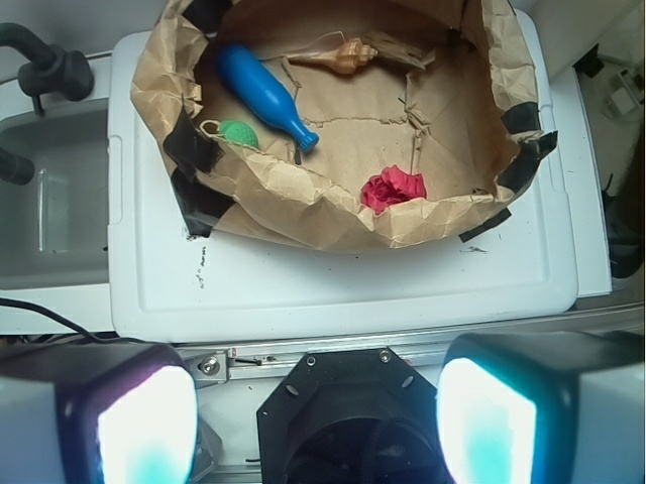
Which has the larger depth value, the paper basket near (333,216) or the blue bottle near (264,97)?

blue bottle

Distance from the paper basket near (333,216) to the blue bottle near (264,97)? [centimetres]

14.9

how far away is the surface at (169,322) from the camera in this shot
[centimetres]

29.3

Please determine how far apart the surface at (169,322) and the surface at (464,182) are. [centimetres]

28.8

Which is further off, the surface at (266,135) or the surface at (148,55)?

surface at (266,135)

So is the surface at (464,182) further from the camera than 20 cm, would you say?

Yep.

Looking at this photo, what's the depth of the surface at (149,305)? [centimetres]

29.5

